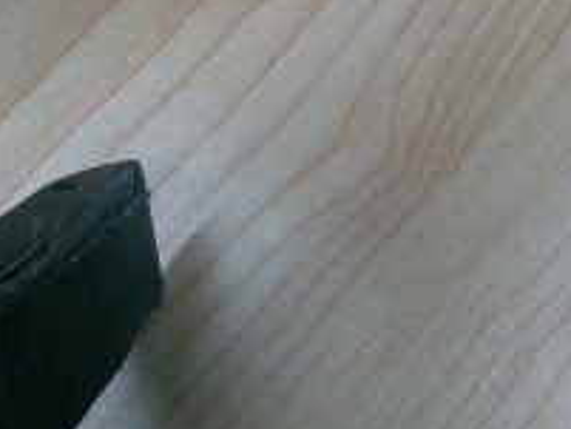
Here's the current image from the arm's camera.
What's the z-distance of point (302, 393) from the camera, in cm?
=> 9.6 centimeters.
What's the z-distance of point (379, 174) from the camera, in cm?
=> 10.6 centimeters.
What's the z-distance of point (291, 21) from the camera, in cm?
=> 12.1 centimeters.
What's the z-distance of point (325, 302) from the camera, in cm?
=> 10.0 centimeters.
What's the z-distance of point (376, 220) from the camera, in cm?
=> 10.3 centimeters.
